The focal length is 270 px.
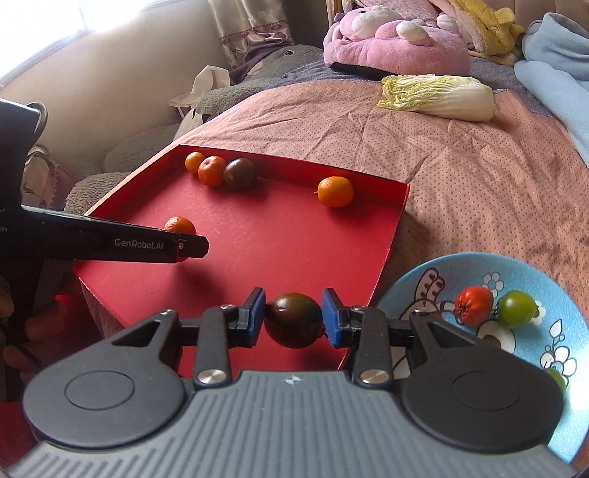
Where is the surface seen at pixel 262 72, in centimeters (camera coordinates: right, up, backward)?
(-15.0, 76.0, -117.0)

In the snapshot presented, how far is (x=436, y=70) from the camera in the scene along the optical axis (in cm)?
43.0

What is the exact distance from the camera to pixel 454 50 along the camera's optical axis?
1.357 ft

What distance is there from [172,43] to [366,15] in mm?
1097

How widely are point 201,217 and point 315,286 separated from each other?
158mm

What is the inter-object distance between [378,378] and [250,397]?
3.0 cm

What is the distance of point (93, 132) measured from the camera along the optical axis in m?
0.93

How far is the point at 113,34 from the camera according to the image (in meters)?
0.81

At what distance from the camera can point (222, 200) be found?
1.037ft

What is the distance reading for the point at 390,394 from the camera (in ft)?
0.16

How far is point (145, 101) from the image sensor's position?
1103mm

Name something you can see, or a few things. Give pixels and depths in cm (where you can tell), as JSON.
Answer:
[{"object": "red tomato", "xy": [473, 300], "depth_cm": 16.2}, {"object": "green tomato", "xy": [516, 308], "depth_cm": 14.9}, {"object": "blue plate", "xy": [577, 392]}, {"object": "dark tomato", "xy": [293, 320], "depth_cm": 12.8}]

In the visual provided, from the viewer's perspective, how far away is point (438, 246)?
0.23 metres

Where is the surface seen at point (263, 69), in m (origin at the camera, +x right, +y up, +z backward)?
(-0.151, 0.790, -1.181)

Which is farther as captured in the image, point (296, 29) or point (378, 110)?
point (296, 29)

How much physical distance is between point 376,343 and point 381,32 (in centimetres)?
64.6

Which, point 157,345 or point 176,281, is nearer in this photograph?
point 157,345

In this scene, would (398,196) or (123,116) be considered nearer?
(398,196)
